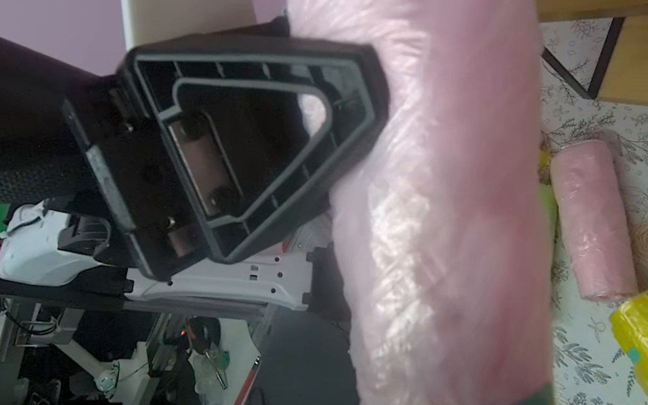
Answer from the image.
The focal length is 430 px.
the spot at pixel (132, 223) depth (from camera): 0.16 m
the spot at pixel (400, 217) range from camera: 0.09 m
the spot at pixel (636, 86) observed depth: 0.39 m
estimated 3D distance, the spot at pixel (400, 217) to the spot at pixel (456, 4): 0.04 m
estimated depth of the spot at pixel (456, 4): 0.08 m
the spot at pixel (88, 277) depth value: 0.49 m
